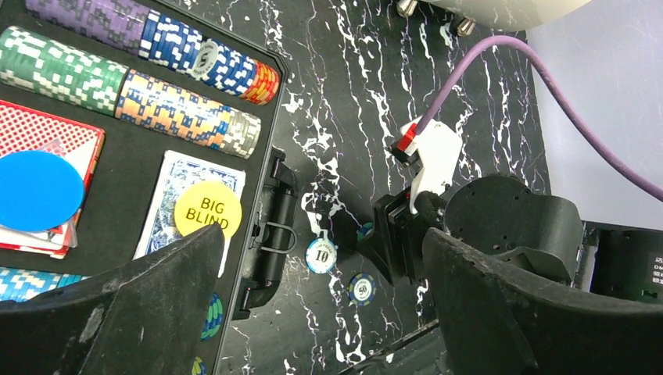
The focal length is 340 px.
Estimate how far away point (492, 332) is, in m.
0.08
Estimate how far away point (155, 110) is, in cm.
24.8
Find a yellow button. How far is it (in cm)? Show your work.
Position in the image: (208, 205)
Endpoints: (175, 206), (241, 212)
Size in the image = √((241 - 175)² + (212 - 206)²) = 66 px
Real size ≈ 4.9 cm
Depth = focal length × real size / size in the image = 340 × 4.9 / 66 = 25.2 cm
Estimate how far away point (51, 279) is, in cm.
21.9
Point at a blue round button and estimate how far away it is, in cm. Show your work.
Position in the image: (42, 189)
Endpoints: (42, 151), (42, 230)
Size in the image = 230 - 151 = 79 px
Real size ≈ 4.8 cm
Depth = focal length × real size / size in the image = 340 × 4.8 / 79 = 20.7 cm
